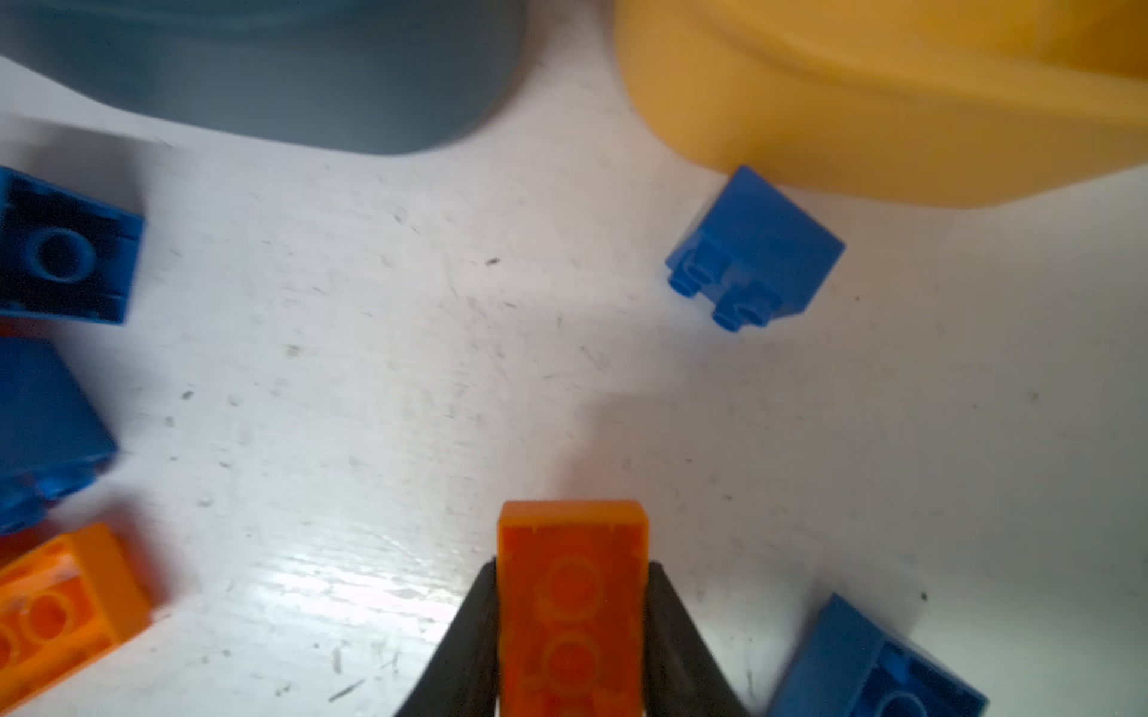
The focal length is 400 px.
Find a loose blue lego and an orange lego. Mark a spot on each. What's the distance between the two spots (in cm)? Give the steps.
Loose blue lego: at (755, 248), depth ≈ 9.5 cm
Orange lego: at (571, 611), depth ≈ 7.8 cm
Gap across the image ≈ 8.2 cm
Depth gap = 9.5 - 7.8 = 1.7 cm
Straight-line distance = √(gap across the image² + depth gap²) = √(8.2² + 1.7²) = 8.4 cm
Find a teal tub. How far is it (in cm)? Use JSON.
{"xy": [280, 67], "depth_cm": 7.0}
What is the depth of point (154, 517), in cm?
11.8
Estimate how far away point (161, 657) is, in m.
0.12
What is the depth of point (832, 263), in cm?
9.6
